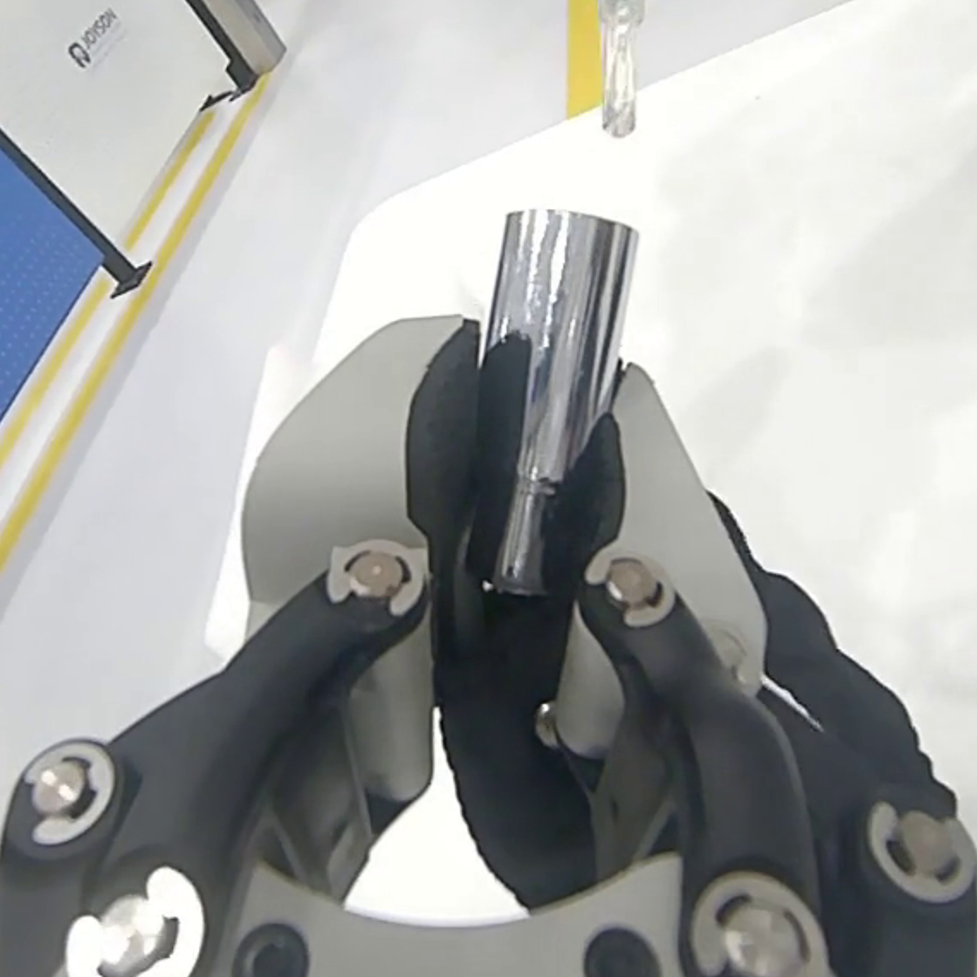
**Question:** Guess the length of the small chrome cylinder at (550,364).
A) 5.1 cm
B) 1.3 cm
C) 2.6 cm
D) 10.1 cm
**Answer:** A

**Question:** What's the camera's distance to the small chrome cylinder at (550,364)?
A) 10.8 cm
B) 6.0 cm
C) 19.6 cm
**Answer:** A

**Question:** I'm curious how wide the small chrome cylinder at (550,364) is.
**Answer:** 1.7 cm

